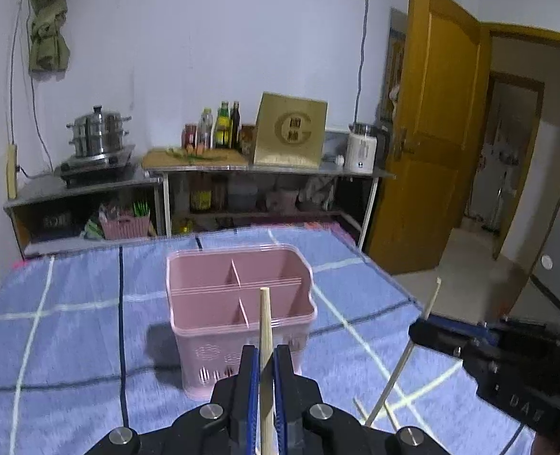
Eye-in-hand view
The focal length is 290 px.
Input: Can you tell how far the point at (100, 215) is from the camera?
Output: 43.7 in
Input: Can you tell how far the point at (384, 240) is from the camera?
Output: 67.5 in
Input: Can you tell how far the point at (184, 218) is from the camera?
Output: 61.1 in
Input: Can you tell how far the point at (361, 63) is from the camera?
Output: 63.0 in
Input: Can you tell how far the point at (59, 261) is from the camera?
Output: 18.5 in
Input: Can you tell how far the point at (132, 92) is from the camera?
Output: 51.2 in
